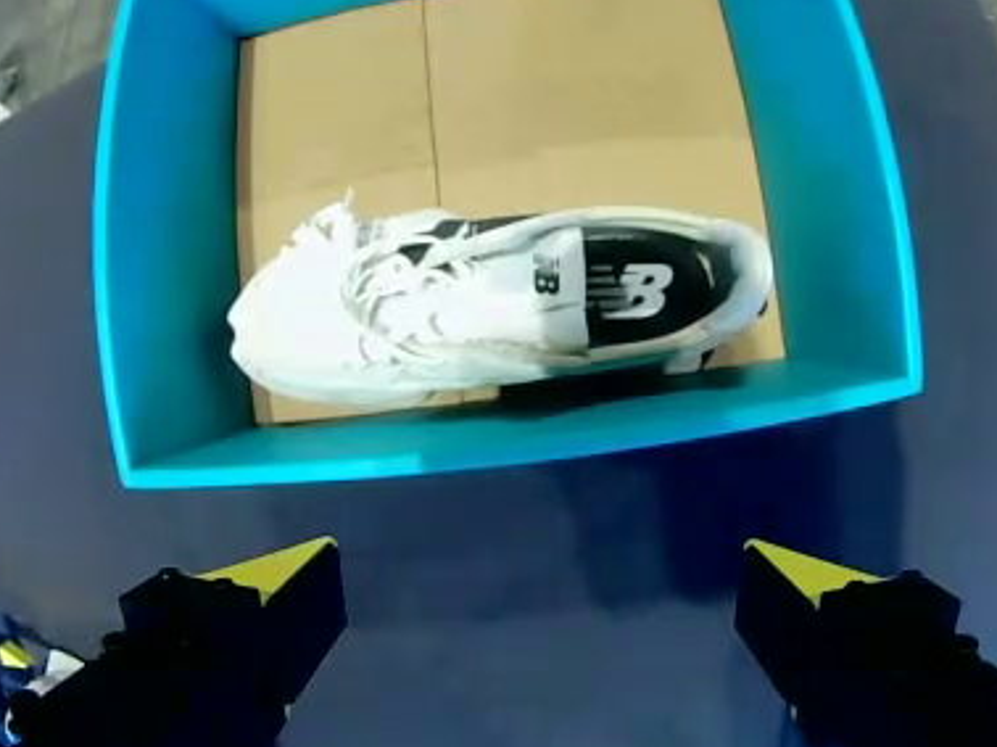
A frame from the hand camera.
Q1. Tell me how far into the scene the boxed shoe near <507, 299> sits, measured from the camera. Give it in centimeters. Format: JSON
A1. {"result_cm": 23.8}

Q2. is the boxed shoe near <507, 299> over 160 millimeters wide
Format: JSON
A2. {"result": false}

